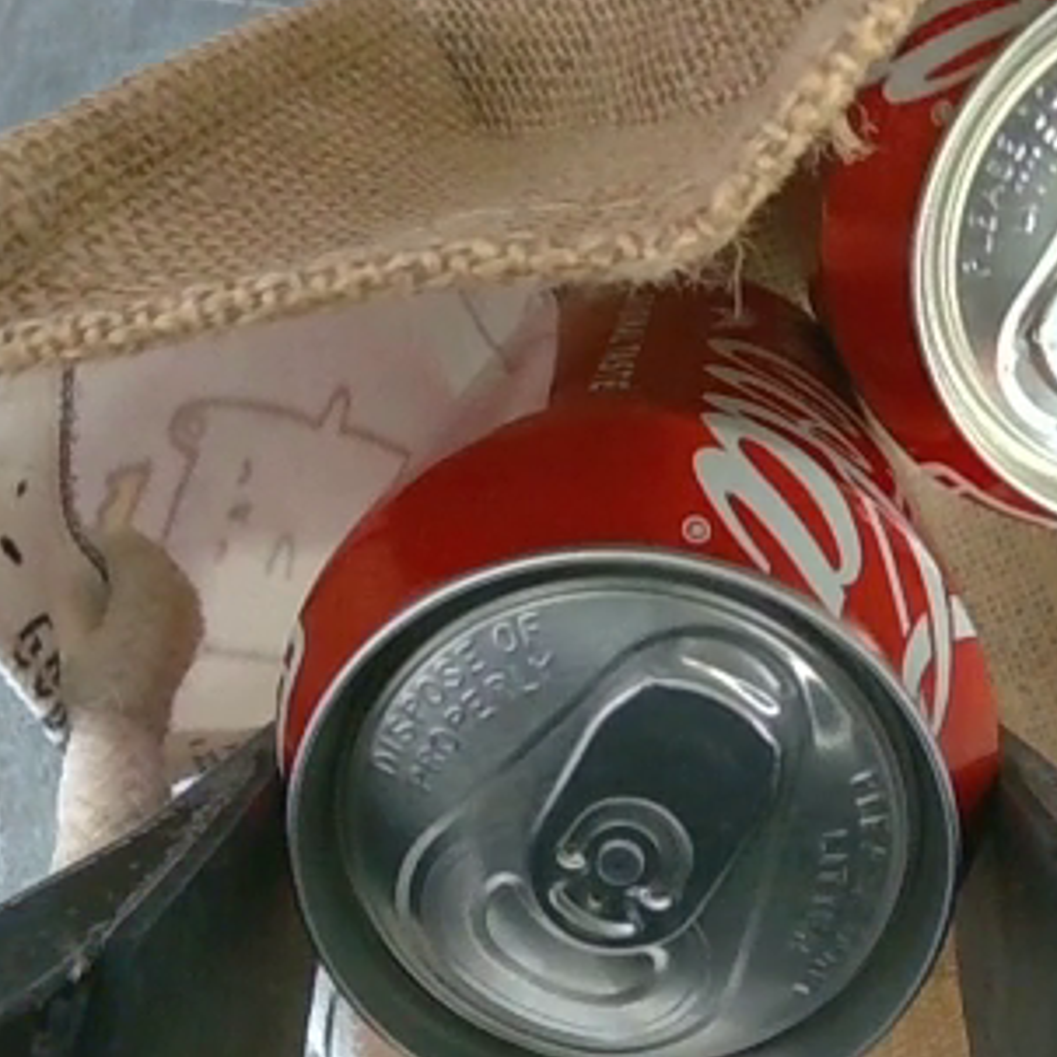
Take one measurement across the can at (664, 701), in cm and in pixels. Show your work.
Real size ~ 5.8 cm
Edge pixels: (298, 889), (934, 563)
Size in pixels = sqrt((934 - 298)**2 + (889 - 563)**2) = 715 px
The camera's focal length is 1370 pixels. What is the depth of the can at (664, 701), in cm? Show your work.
Distance from the camera = focal length * real size / size in pixels = 1370 * 5.8 / 715 = 11.1 cm
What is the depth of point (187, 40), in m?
0.22
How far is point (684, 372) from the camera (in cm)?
12.3
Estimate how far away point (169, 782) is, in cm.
12.8
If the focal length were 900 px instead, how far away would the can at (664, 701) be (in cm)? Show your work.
Distance from the camera = focal length * real size / size in pixels = 900 * 5.8 / 715 = 7.3 cm
